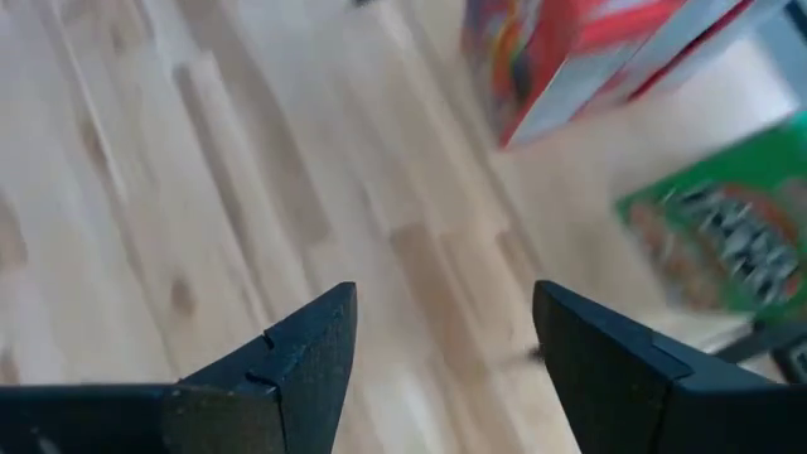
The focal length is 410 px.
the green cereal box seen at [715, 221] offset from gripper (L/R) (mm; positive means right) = 122
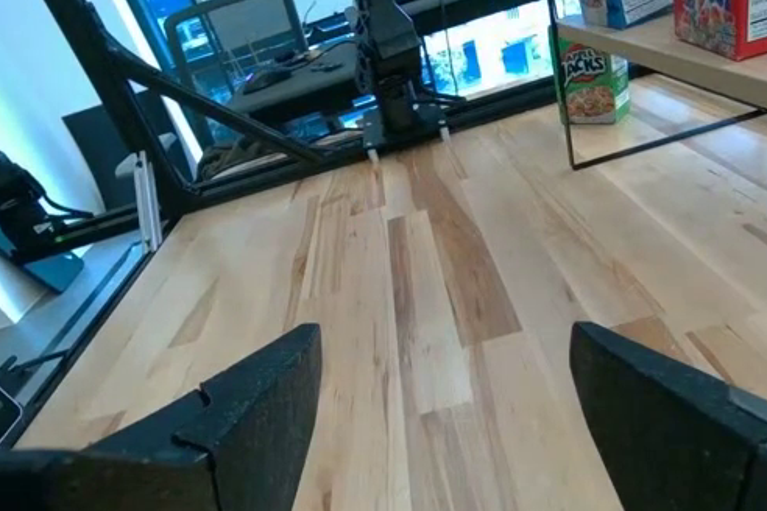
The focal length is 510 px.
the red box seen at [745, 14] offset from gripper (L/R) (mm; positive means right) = 147
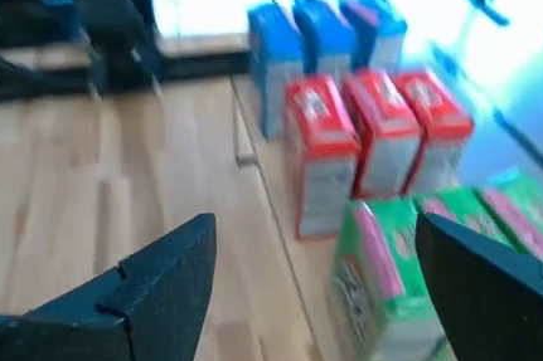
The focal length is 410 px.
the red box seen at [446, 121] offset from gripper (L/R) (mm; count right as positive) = 109
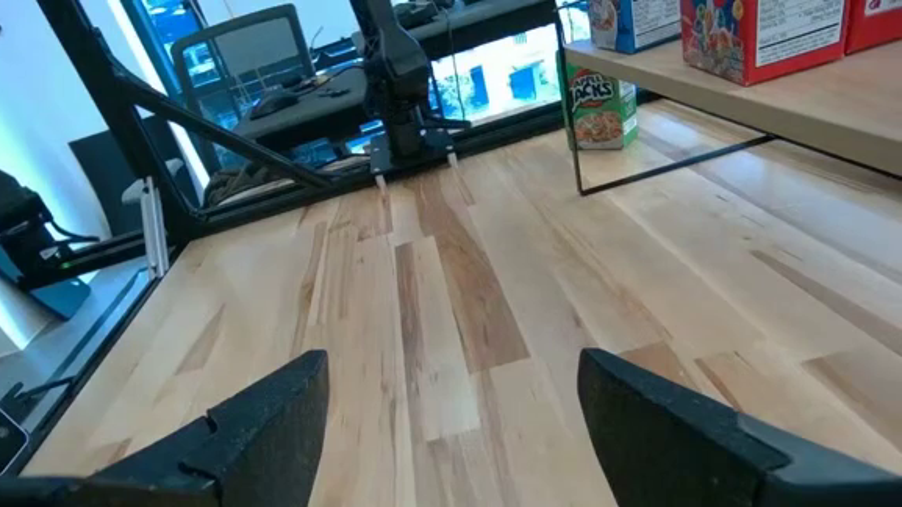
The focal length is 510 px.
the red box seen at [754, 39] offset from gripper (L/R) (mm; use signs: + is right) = 147
